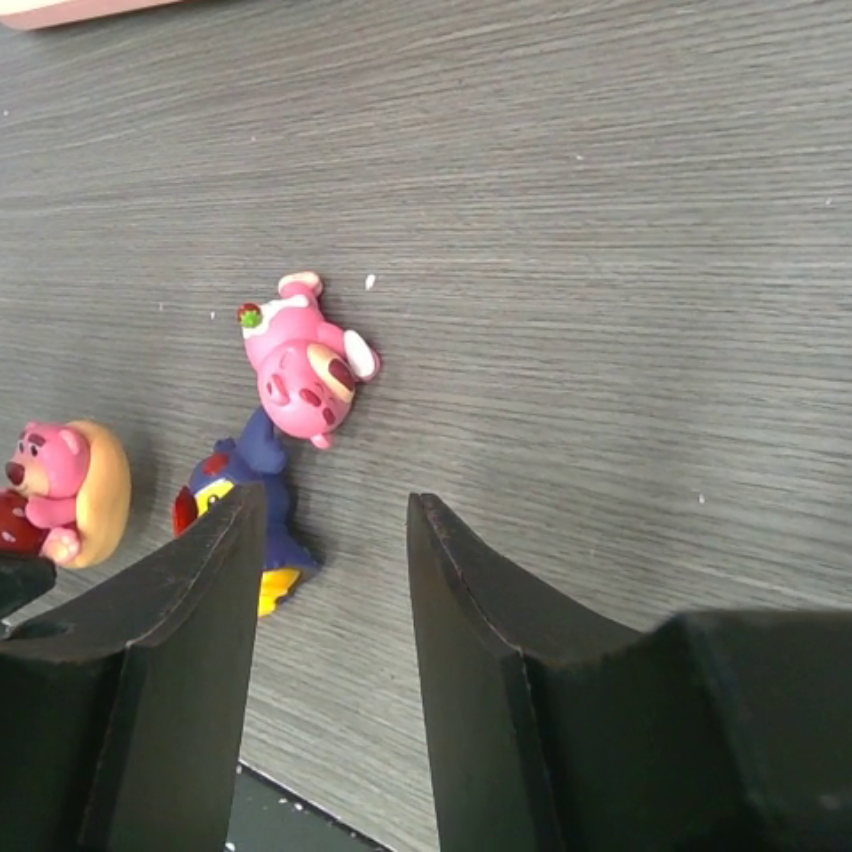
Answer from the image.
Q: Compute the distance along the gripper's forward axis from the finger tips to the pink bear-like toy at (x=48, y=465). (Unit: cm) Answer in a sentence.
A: In the pointing direction, the distance still to close between the jaws and the pink bear-like toy at (x=48, y=465) is 8.1cm.
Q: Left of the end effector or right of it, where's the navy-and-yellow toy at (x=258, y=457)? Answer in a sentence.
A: To grasp the navy-and-yellow toy at (x=258, y=457), the jaws have to slide left.
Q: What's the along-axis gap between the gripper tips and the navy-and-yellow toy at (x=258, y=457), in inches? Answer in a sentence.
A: The axial distance from the jaws to the navy-and-yellow toy at (x=258, y=457) is 2.7in.
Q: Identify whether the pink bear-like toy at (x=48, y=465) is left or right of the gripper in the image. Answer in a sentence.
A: Relative to the gripper, the pink bear-like toy at (x=48, y=465) is on the left.
